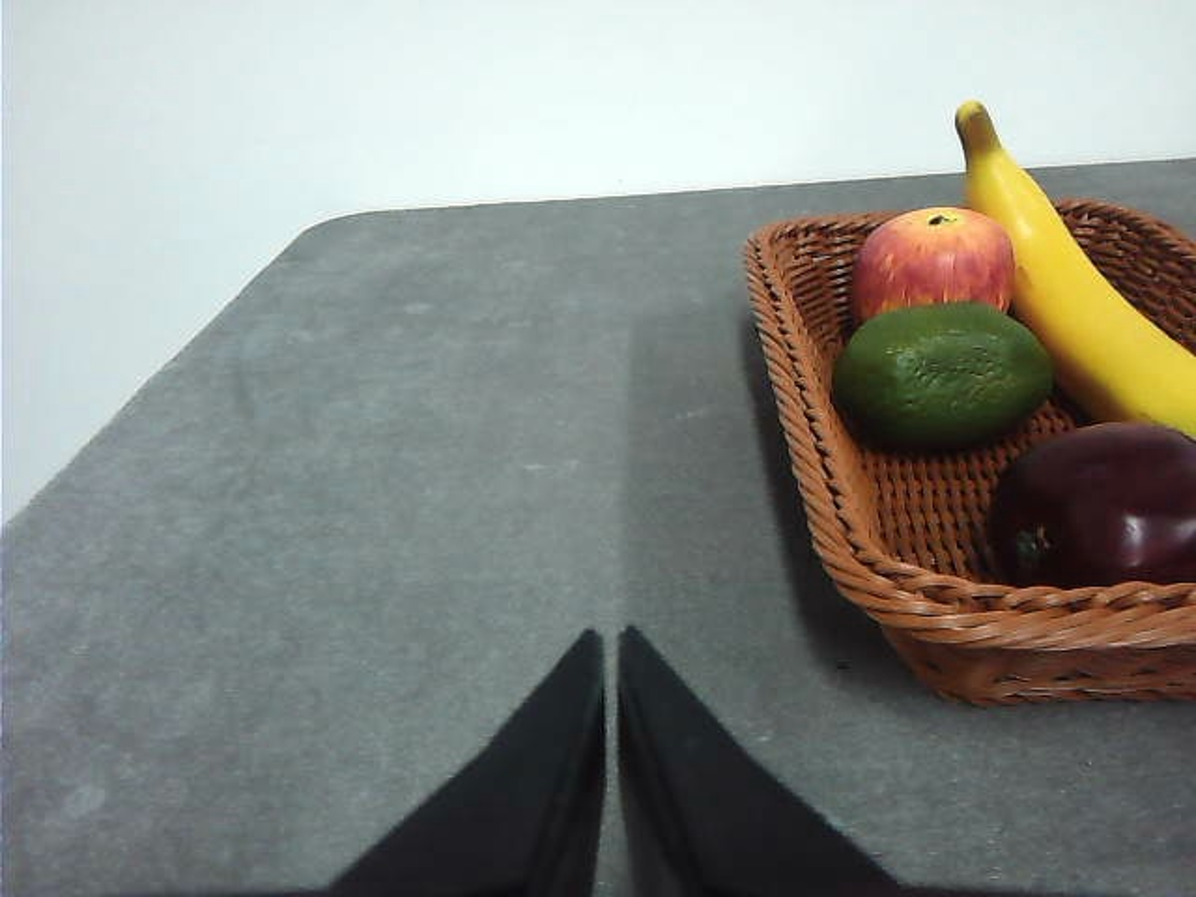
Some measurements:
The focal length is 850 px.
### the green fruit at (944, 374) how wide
Around 2.2 inches across.

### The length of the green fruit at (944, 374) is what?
It comes to about 3.2 inches.

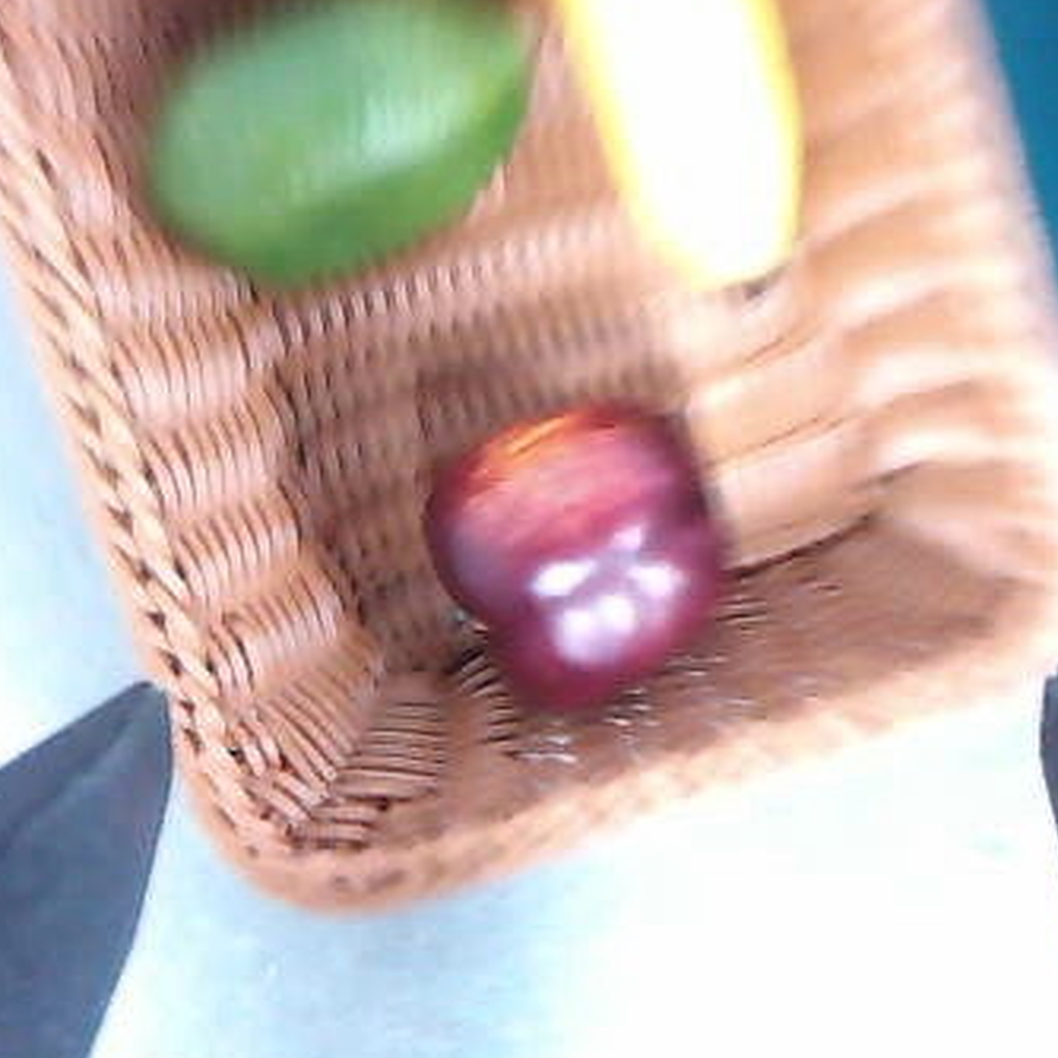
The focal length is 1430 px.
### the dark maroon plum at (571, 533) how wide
Around 2.2 inches across.

